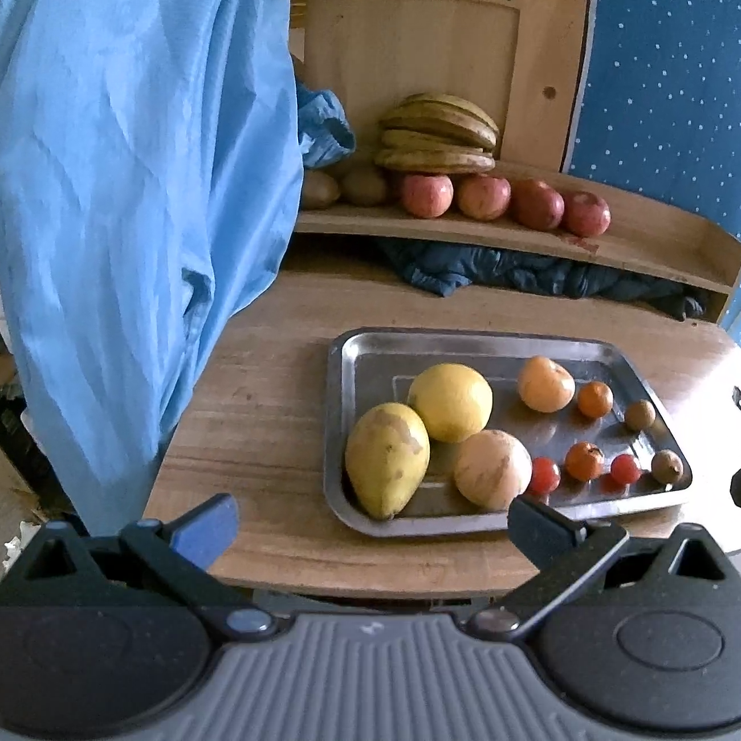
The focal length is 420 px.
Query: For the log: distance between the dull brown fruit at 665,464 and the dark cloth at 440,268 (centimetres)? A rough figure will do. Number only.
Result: 31
